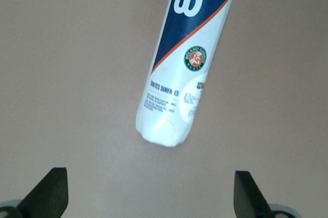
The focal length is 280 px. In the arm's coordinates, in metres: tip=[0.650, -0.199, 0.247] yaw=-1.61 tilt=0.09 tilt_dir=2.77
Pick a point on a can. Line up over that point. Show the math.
Can: pixel (182, 61)
Where the gripper would land: (164, 106)
Gap right in the picture ≈ 0.023 m
Gap up in the picture ≈ 0.055 m
Picture right, in the arm's axes = (cos(yaw), sin(yaw)) = (cos(-1.61), sin(-1.61)) = (-0.039, -0.999)
Picture up, in the arm's axes = (-sin(yaw), cos(yaw)) = (0.999, -0.039)
Move = gap right × picture right + gap up × picture up = 0.023 × (-0.039, -0.999) + 0.055 × (0.999, -0.039) = (0.054, -0.025) m
Goal = tip + move = (0.650, -0.199) + (0.054, -0.025) = (0.704, -0.224) m
Distance to move = √(0.054² + (-0.025)²) = 0.060 m
Already lined up (within 0.02 m)? 0.060 ≥ 0.02, so no
